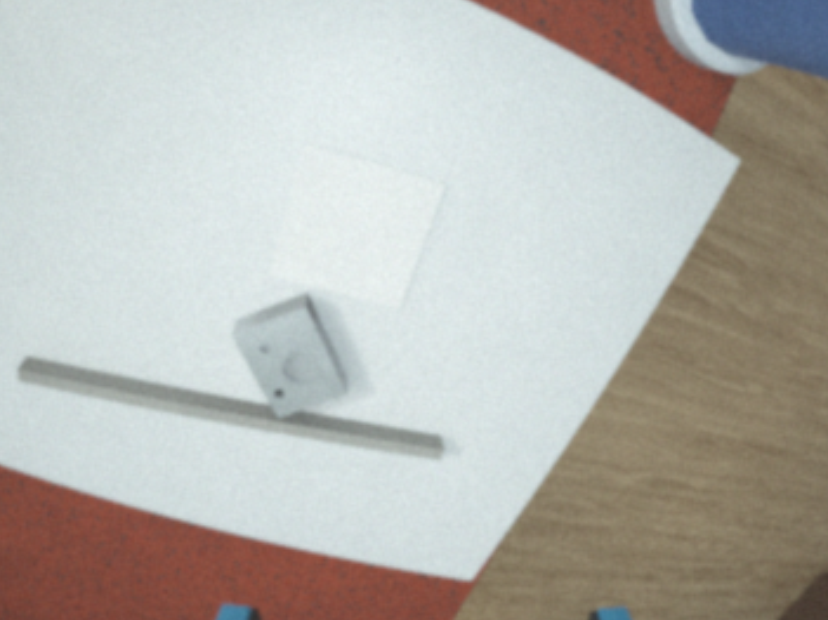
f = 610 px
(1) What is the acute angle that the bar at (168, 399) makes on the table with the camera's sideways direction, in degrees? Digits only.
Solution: 17
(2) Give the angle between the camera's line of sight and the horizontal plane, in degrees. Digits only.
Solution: 63
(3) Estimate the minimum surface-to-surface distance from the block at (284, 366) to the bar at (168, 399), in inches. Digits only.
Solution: 0.2
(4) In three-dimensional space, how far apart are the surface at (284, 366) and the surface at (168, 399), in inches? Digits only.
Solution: 3.2
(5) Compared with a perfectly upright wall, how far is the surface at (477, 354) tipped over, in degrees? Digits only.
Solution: 90
